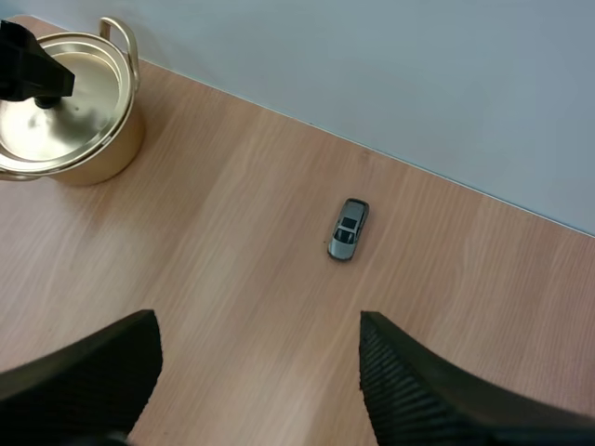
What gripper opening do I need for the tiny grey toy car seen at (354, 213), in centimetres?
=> 2.5
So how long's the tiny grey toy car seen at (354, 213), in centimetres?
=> 6.3
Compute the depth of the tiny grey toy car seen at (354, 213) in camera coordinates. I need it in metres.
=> 0.360
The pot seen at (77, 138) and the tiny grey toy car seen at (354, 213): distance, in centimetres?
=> 28.3
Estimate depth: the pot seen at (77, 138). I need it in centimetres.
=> 35.1
